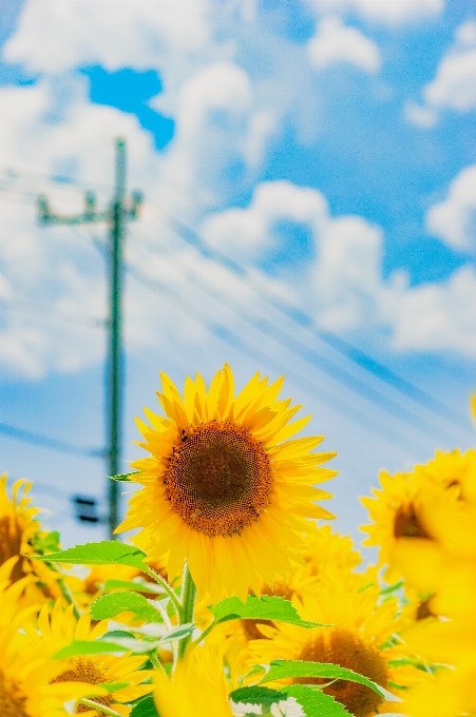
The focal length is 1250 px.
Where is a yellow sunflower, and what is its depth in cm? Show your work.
Location: (227, 483)
Edges: (225, 593), (227, 365)
Size in pixels = √((227 - 225)² + (593 - 365)²) = 228 px
Actual size ≈ 20.0 cm
Distance = focal length × actual size / size in pixels = 1250 × 20.0 / 228 = 109.6 cm
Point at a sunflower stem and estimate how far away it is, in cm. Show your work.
Location: (187, 606)
Edges: (183, 656), (186, 563)
Size in pixels = √((186 - 183)² + (656 - 563)²) = 93 px
Actual size ≈ 7.6 cm
Distance = focal length × actual size / size in pixels = 1250 × 7.6 / 93 = 102.2 cm
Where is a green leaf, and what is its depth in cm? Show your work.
Location: (320, 672)
Edges: (263, 666), (399, 697)
Size in pixels = √((399 - 263)² + (697 - 666)²) = 139 px
Actual size ≈ 10.7 cm
Distance = focal length × actual size / size in pixels = 1250 × 10.7 / 139 = 96.2 cm
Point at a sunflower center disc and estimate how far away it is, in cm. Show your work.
Location: (219, 478)
Edges: (214, 421), (222, 535)
Size in pixels = √((222 - 214)² + (535 - 421)²) = 114 px
Actual size ≈ 10.2 cm
Distance = focal length × actual size / size in pixels = 1250 × 10.2 / 114 = 111.8 cm
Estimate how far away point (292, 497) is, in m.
1.102
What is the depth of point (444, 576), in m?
0.628
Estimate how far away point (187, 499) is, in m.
1.106
